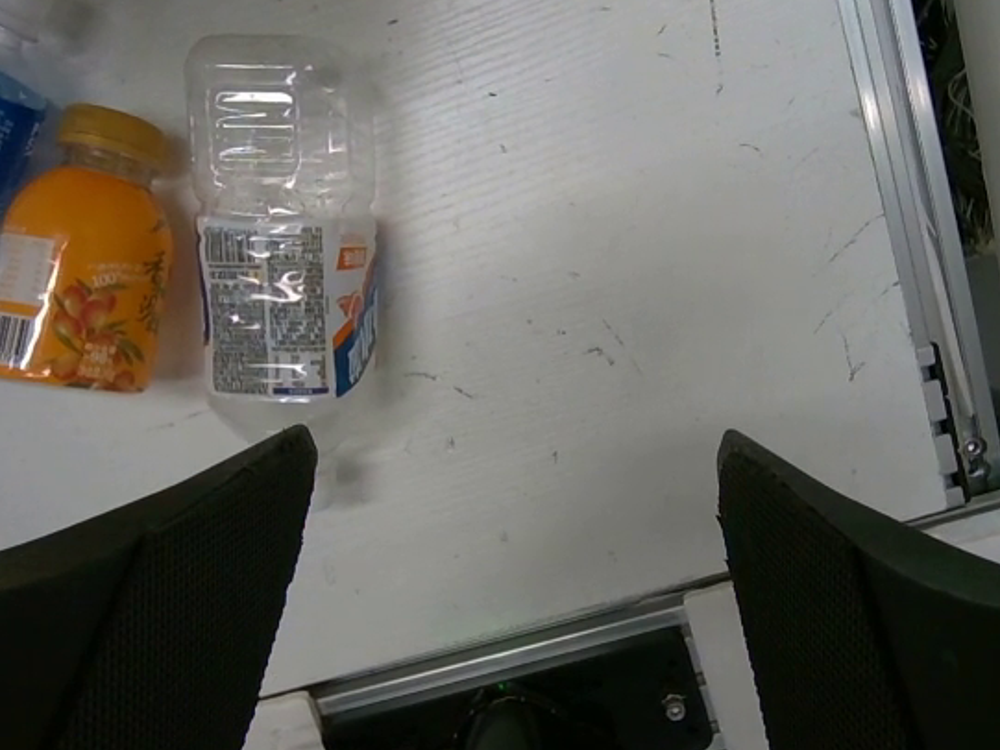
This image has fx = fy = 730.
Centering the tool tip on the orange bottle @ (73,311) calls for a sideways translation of 18.0 cm to the left.
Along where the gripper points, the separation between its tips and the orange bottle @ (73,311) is 11.2 cm.
